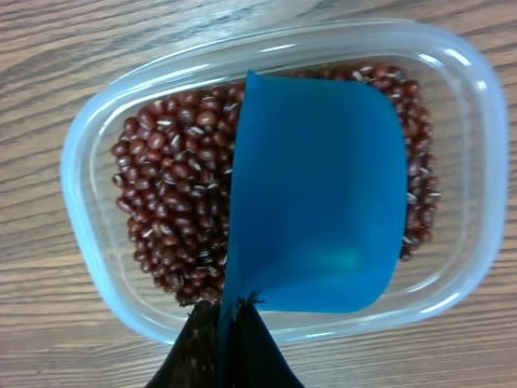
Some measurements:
Q: What forward advance puts the fingertips level with the bowl located at (436, 279)?
A: around 4.0 inches
Q: left or right to line up w/ the bowl located at (436, 279)?
A: right
